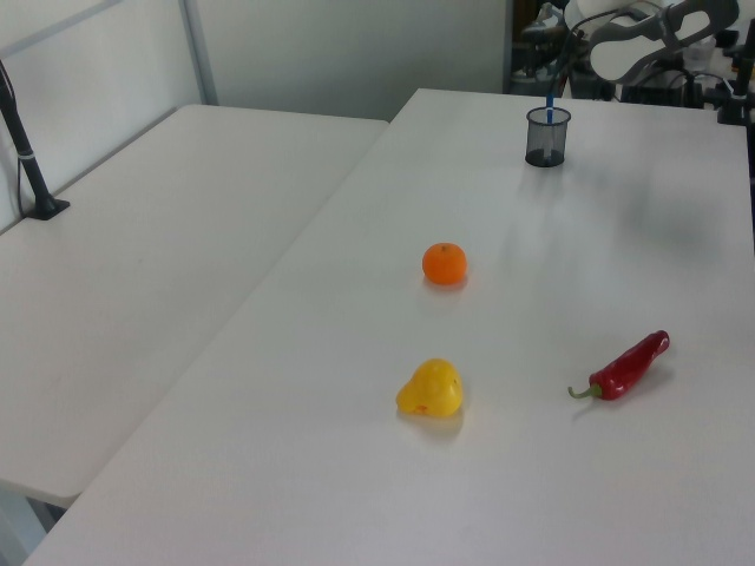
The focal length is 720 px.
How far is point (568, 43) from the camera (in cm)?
131.1
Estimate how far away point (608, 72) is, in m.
1.161
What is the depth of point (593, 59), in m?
1.168
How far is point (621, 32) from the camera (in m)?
1.120
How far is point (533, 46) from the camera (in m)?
1.352
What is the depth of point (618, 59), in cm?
113.4
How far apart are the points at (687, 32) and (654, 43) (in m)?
0.053
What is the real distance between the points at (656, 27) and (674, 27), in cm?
2.7
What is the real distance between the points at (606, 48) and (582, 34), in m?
0.143
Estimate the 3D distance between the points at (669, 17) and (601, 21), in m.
0.195
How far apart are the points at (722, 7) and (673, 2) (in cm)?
17.7
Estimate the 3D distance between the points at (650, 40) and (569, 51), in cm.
25.7
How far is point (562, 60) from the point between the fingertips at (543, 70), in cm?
4.0
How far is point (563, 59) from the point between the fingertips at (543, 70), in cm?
4.3
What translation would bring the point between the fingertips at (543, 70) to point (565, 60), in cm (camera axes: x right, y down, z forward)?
3.9, -1.2, -2.4
